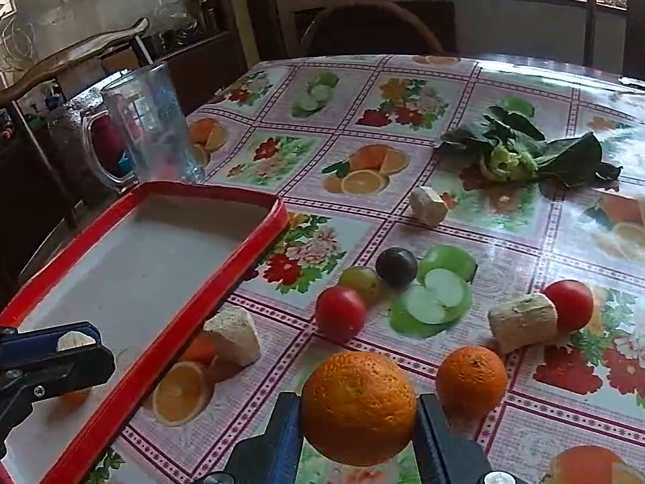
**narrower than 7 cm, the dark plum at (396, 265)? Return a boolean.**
True

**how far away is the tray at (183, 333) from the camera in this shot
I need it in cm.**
25.3 cm.

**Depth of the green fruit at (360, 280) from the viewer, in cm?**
Depth: 25.8 cm.

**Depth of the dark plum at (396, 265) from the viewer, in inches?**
About 10.5 in from the camera.

